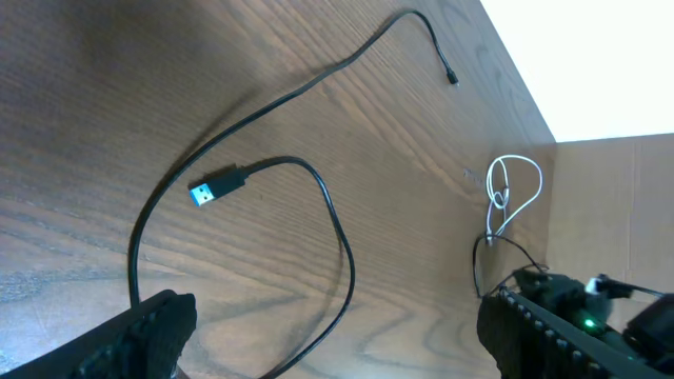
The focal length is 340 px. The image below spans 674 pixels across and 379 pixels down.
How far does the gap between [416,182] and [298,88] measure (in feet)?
0.695

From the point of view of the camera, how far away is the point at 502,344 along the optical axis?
0.293 feet

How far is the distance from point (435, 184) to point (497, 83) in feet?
1.023

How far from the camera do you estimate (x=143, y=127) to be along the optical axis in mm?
212

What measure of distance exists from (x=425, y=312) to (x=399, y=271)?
9.2cm

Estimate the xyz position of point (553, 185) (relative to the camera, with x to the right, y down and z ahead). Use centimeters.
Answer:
(60.1, -1.3, 95.3)

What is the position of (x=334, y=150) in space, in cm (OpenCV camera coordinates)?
(-0.5, -3.9, 33.2)

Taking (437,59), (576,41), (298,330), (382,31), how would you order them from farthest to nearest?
(576,41)
(437,59)
(382,31)
(298,330)

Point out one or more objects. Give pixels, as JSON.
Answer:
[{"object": "black cable", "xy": [220, 184]}]

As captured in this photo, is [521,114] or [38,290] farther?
[521,114]

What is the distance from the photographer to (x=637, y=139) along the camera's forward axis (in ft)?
2.850

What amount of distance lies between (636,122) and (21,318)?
1.131 meters

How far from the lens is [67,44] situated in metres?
0.185

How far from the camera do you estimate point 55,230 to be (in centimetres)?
18.1

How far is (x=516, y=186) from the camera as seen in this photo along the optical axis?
728 millimetres

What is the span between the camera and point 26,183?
0.569 feet

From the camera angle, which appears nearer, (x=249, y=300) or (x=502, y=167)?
(x=249, y=300)

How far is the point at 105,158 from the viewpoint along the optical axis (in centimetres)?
19.7
